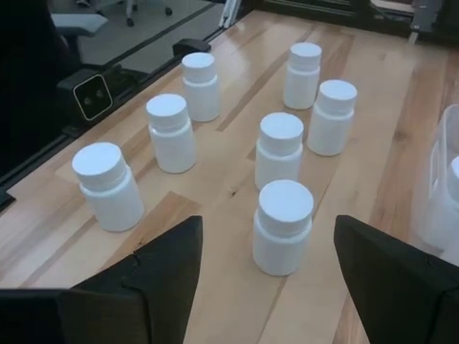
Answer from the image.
the bottle cap located at (280, 139) width across (centimetres): 3
the bottle cap located at (280, 139) z-depth (centimetres): 25
